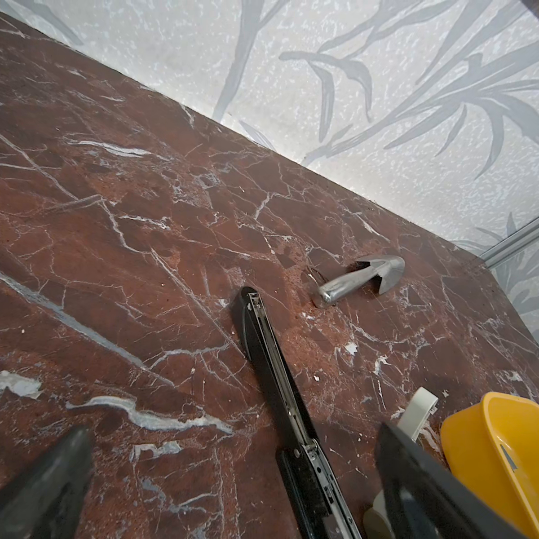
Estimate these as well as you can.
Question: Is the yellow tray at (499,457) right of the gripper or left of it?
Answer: For alignment with the yellow tray at (499,457), the direction of travel is right.

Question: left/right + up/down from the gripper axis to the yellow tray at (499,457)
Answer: The alignment correction needed for the yellow tray at (499,457) in the gripper frame is 25.1 cm right and 18.7 cm down.

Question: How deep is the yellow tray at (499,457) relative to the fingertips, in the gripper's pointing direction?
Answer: For the fingertips to be even with the yellow tray at (499,457), the arm must advance 11.4 cm.

